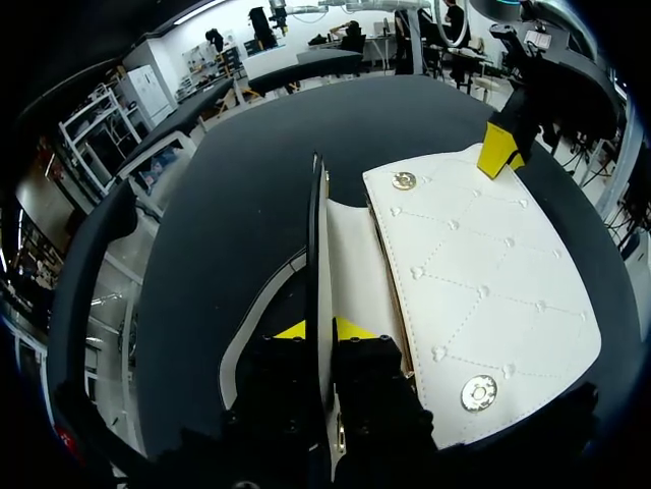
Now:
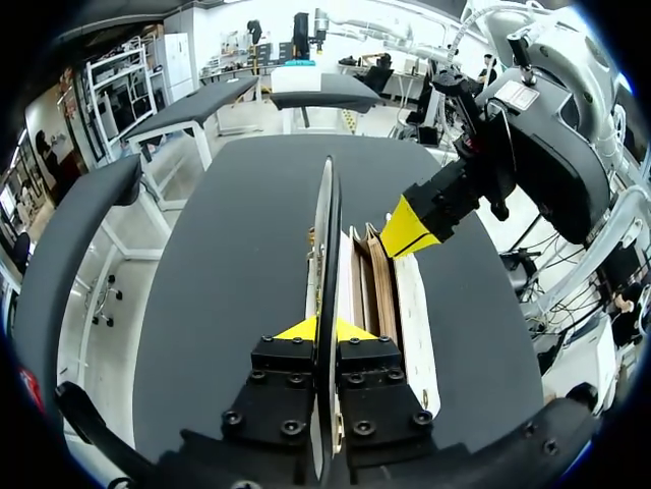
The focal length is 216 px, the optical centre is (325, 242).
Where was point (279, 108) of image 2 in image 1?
[262, 94]
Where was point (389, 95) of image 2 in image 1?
[369, 62]
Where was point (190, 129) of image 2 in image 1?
[177, 142]
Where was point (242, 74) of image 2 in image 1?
[217, 82]
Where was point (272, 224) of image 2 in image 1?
[275, 179]
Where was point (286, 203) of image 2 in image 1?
[289, 152]
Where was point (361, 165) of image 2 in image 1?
[368, 100]
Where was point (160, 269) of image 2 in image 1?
[147, 280]
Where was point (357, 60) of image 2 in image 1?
[326, 36]
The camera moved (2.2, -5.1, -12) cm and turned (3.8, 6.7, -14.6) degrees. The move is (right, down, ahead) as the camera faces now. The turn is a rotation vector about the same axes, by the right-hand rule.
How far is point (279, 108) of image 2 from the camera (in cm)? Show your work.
In image 1: (262, 94)
Lens distortion: too large to triangulate
Depth: about 120.9 cm
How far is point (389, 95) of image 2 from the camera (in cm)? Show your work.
In image 1: (369, 62)
Lens distortion: too large to triangulate
Depth: about 402.4 cm
